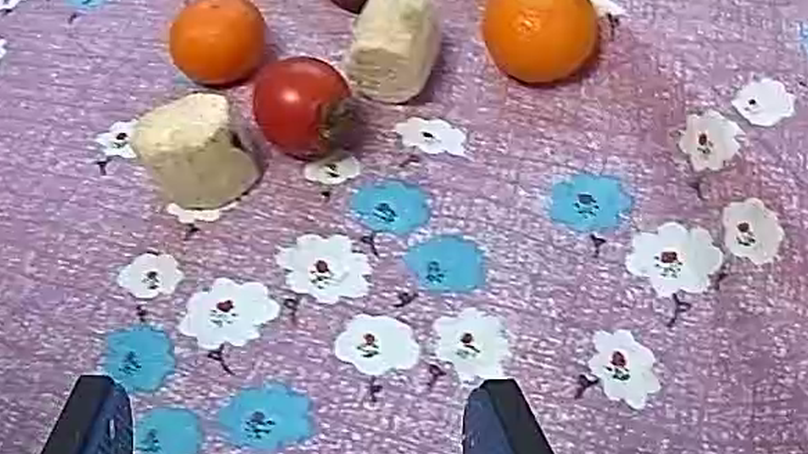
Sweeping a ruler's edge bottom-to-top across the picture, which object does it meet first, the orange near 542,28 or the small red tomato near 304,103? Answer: The small red tomato
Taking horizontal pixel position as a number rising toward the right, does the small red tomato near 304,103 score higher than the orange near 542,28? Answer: No
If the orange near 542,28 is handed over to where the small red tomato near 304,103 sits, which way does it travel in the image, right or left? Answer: Left
